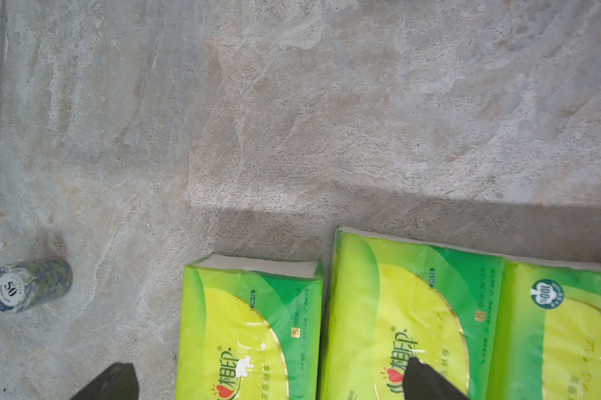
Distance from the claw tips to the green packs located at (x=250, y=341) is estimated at 4 in.
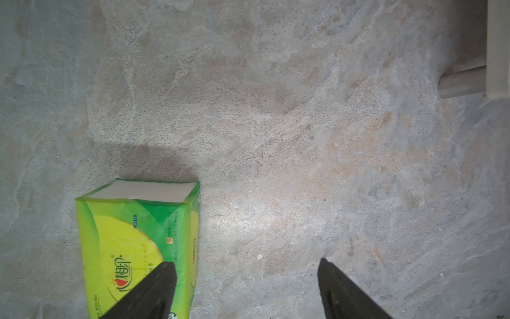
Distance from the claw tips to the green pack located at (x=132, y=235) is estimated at 5 in.
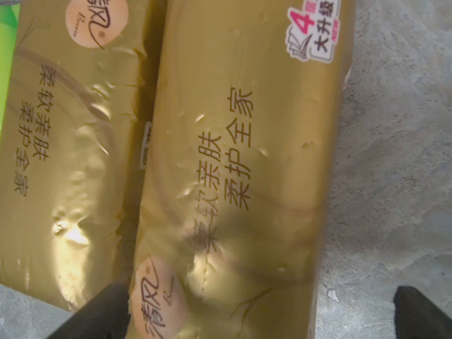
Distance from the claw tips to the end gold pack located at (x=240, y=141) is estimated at 2 in.
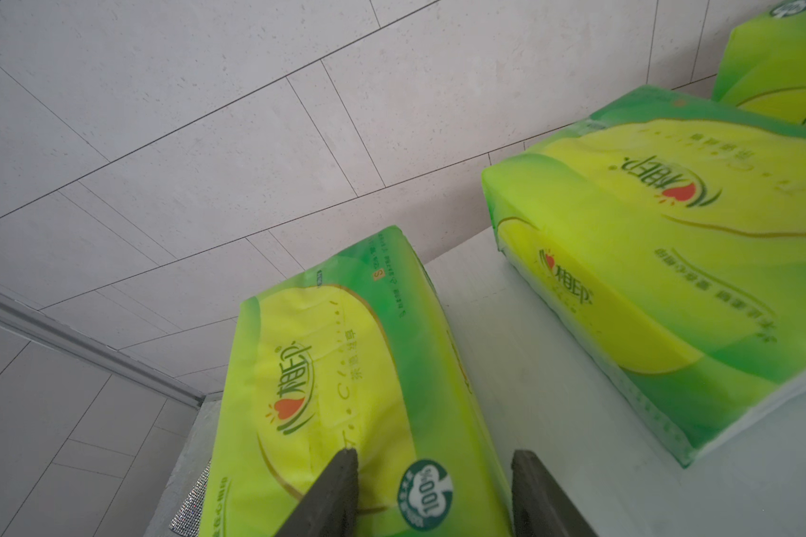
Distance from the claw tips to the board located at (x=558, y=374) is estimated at 3 in.
